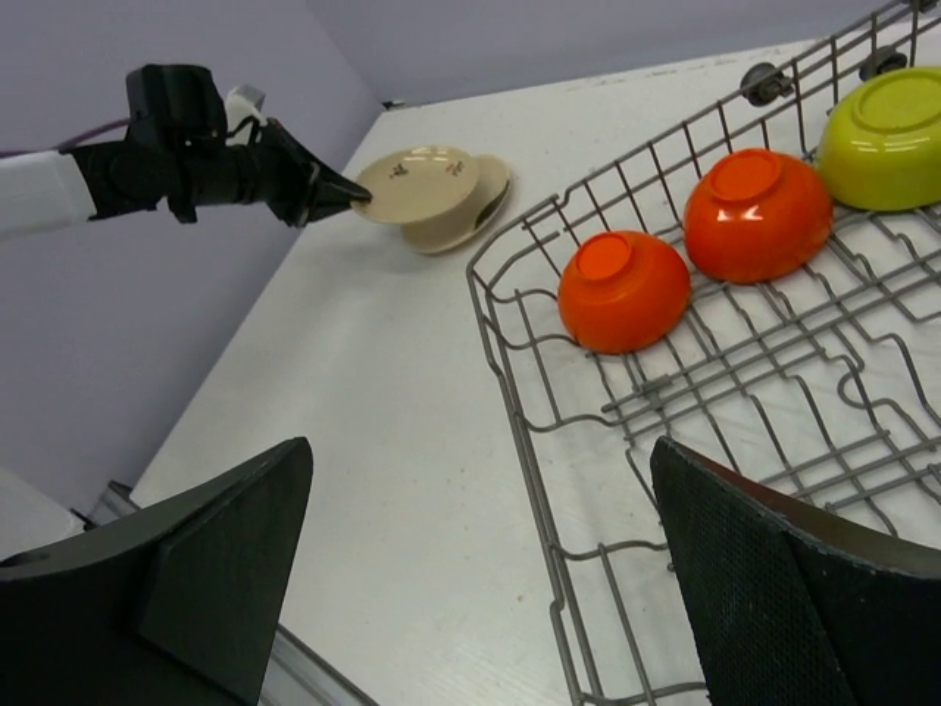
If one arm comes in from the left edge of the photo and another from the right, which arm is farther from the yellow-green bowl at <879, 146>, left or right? left
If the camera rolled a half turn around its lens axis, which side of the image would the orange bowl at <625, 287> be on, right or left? left
